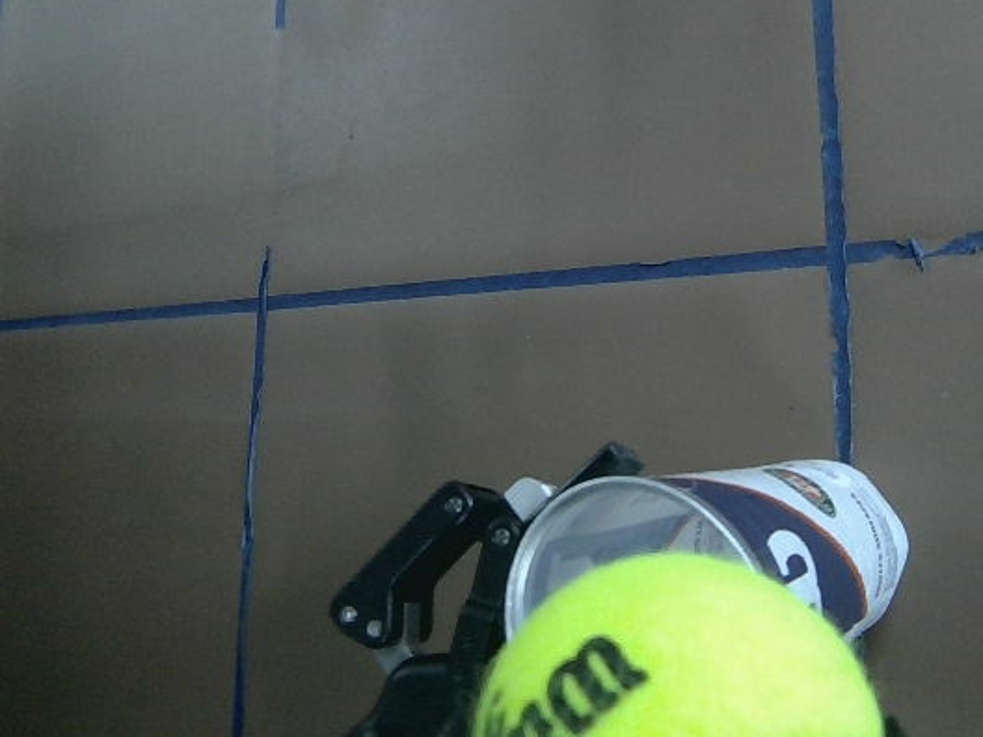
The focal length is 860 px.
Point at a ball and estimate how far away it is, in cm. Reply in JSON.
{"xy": [659, 644], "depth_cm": 12.4}
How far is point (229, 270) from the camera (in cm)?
62.9
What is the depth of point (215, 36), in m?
0.676
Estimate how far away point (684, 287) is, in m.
0.456
